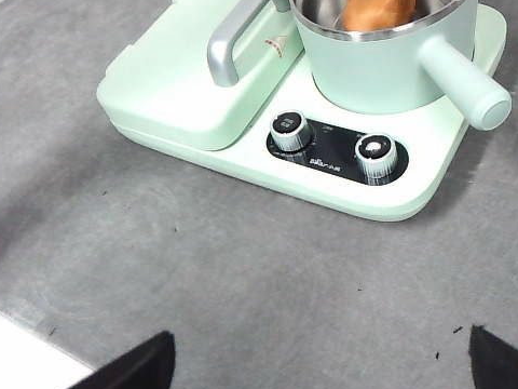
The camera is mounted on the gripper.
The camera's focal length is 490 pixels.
TCP delta to the orange-brown potato at [378, 1]	right 45 mm, up 100 mm and forward 329 mm
